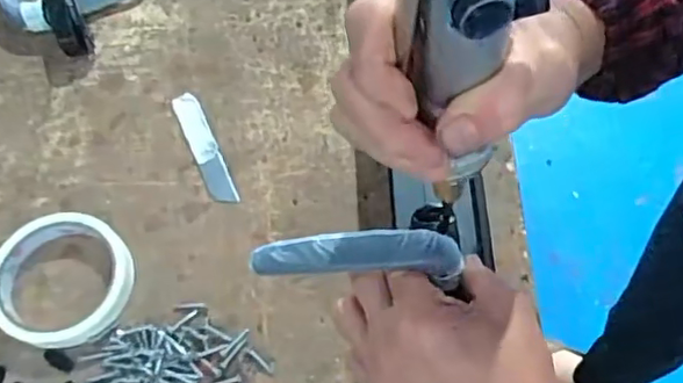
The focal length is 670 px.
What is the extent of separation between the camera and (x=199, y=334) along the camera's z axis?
459mm

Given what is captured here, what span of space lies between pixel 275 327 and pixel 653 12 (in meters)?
0.305

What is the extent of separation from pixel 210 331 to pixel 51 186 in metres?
0.173

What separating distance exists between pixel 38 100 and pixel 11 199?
8.8 centimetres

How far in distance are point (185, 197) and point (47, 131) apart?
12.8 centimetres

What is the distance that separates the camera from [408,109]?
0.876 feet

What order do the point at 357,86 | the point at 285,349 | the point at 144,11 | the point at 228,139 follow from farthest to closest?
the point at 144,11 → the point at 228,139 → the point at 285,349 → the point at 357,86

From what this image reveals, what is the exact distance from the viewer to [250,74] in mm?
561

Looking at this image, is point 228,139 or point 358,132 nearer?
point 358,132

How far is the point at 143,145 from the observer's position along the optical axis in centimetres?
53.2

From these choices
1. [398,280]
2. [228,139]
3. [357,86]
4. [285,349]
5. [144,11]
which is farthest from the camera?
[144,11]

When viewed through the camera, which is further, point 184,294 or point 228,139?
point 228,139

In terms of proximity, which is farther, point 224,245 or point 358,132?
point 224,245

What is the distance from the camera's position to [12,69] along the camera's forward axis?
0.574 m

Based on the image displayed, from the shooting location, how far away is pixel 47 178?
52.2 centimetres

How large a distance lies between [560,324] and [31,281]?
1.024m

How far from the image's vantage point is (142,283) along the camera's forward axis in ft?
1.574

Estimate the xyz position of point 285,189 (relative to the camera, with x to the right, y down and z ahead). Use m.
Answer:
(-0.042, -0.001, 0.510)

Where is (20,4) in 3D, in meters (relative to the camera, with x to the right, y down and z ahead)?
(-0.259, -0.151, 0.569)

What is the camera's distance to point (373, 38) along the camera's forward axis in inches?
10.19

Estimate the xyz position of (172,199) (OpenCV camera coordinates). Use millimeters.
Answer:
(-126, 6, 511)

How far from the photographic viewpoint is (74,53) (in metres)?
0.568

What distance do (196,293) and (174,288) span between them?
0.016 meters
